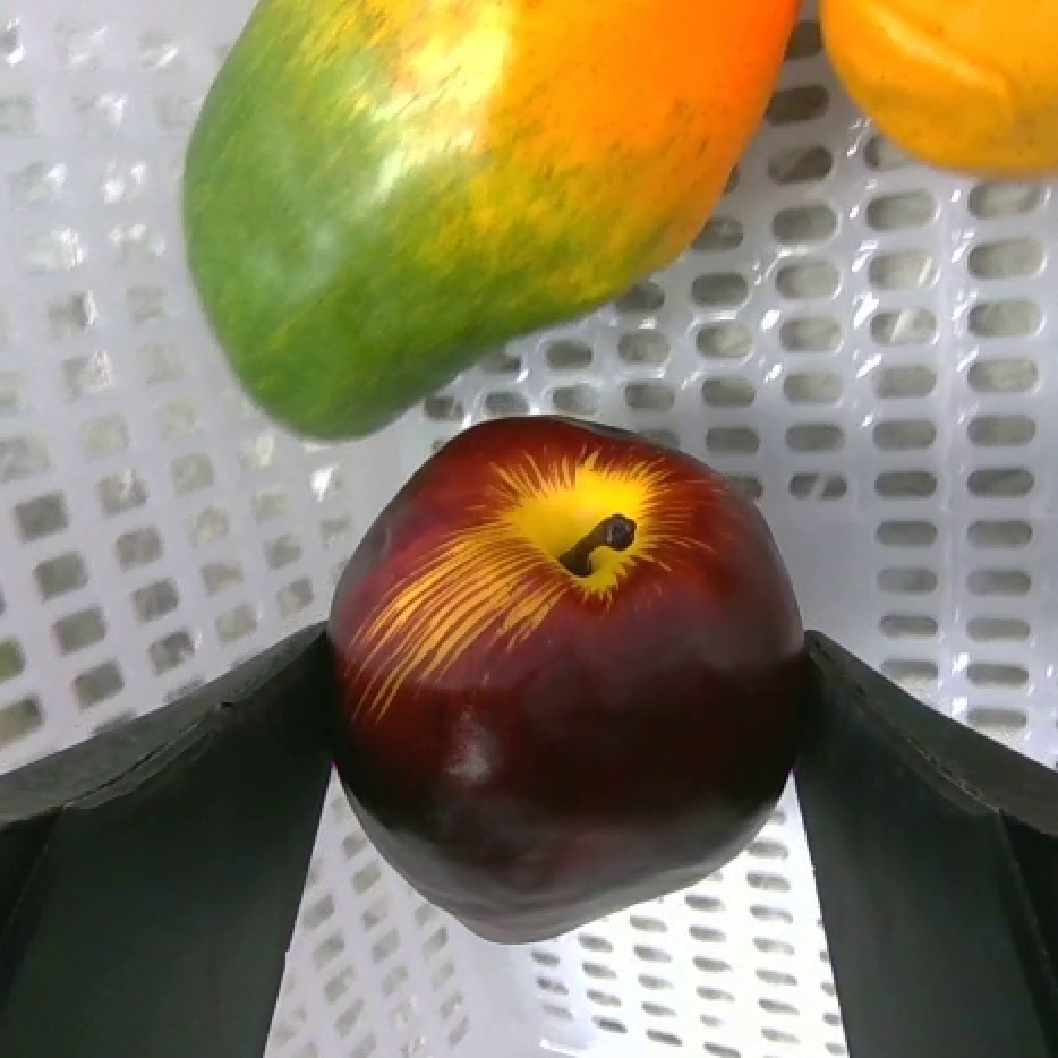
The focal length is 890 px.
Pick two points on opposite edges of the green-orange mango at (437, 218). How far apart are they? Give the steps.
True size ≈ 8.1 cm
Endpoints: (184, 218), (703, 218)
Size in the image = 703 − 184 = 519 px
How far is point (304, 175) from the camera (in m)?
0.120
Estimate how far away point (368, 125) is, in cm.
11.2
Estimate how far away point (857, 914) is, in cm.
10.7
